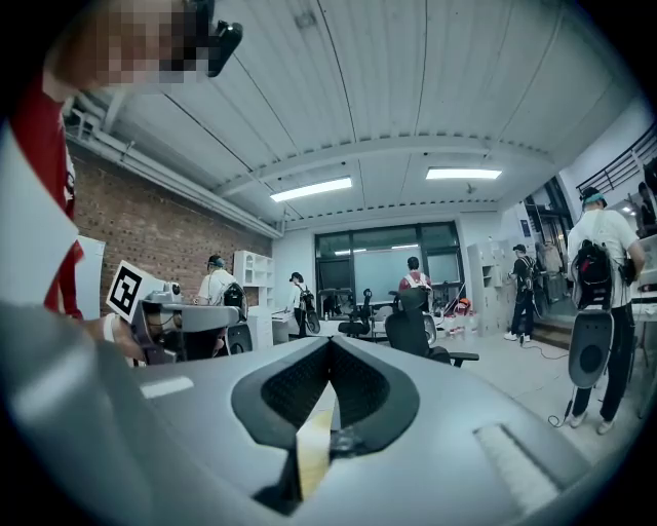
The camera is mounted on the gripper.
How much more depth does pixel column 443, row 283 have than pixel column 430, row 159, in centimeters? around 125 cm
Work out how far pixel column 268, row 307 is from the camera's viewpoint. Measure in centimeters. around 321 cm
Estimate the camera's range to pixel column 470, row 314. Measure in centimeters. around 225 cm
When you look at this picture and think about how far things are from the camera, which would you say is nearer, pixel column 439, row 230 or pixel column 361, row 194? pixel column 361, row 194
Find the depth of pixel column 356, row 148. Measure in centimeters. around 158 cm
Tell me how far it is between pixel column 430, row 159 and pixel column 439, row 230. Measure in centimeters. around 203 cm
